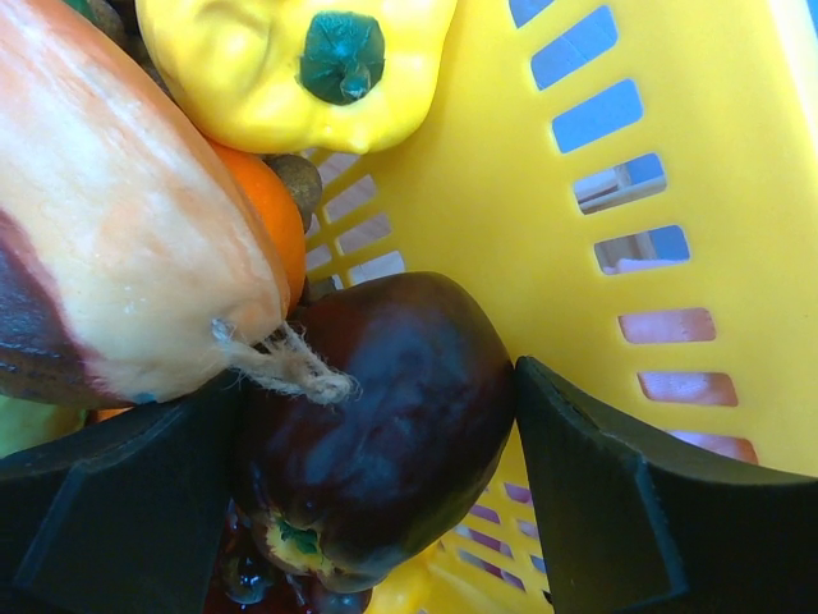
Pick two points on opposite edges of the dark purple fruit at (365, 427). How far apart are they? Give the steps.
Actual span ≈ 7.4 cm
Opposite edges: (249, 518), (493, 328)
Apparent span = sqrt((493 - 249)^2 + (518 - 328)^2) = 309 px
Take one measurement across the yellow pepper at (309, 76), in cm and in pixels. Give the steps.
Actual span ≈ 6.2 cm
Opposite edges: (162, 76), (437, 76)
Apparent span = 437 - 162 = 275 px
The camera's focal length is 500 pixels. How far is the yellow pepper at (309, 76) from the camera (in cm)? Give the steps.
Depth = focal length * actual span / apparent span = 500 * 6.2 / 275 = 11.3 cm
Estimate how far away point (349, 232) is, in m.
0.204
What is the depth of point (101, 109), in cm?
8.1
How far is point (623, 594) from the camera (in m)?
0.068
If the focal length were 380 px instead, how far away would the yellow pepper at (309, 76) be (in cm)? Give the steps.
Depth = focal length * actual span / apparent span = 380 * 6.2 / 275 = 8.6 cm
